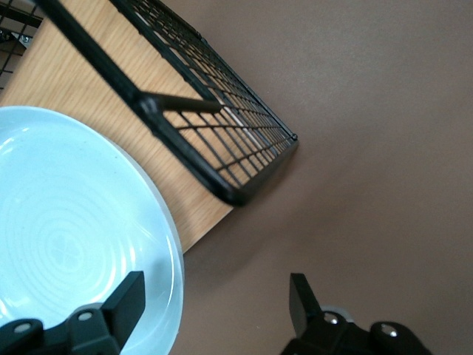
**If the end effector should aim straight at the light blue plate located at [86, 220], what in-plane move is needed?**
85 mm to the left, 32 mm up

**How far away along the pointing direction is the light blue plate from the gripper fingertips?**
approx. 19 mm

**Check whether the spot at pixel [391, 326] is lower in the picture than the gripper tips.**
yes

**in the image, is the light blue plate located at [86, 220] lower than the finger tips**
no

